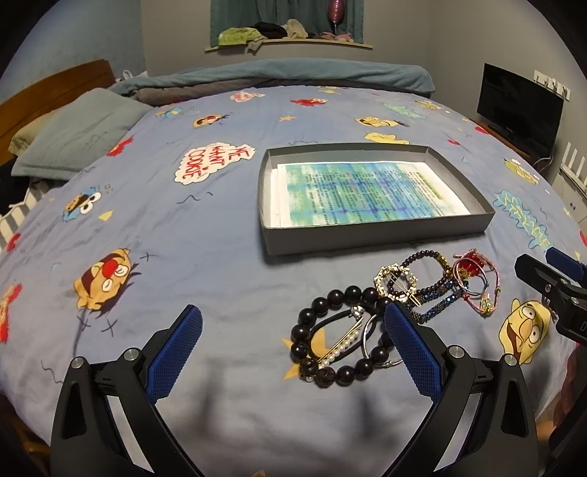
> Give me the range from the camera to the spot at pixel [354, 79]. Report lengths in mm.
907 mm
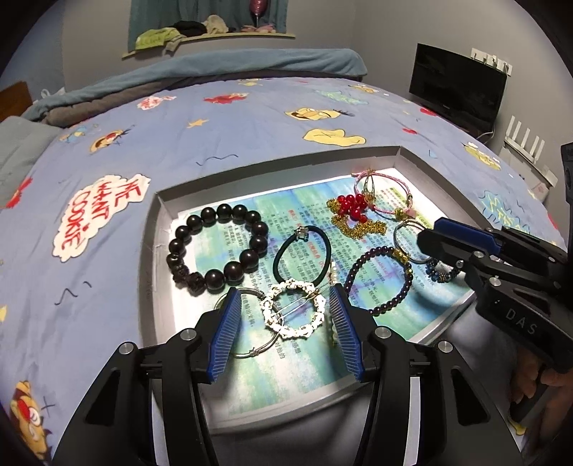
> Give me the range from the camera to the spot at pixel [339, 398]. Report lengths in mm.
76 mm
